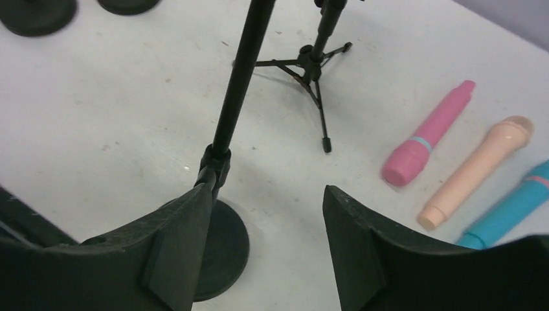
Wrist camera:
Q1. Find the distance between the surface at column 369, row 145 and the surface at column 166, row 103. In cm, please.
A1. It comes to 31 cm.

Q2. How far is it from the surface at column 55, row 68 over to the surface at column 270, row 241? In cm, please.
A2. Best guess: 39 cm.

Q3. Could you tell me how far apart the surface at column 342, row 142 and the surface at column 115, row 14 really are? In cm, please.
A3. About 41 cm apart.

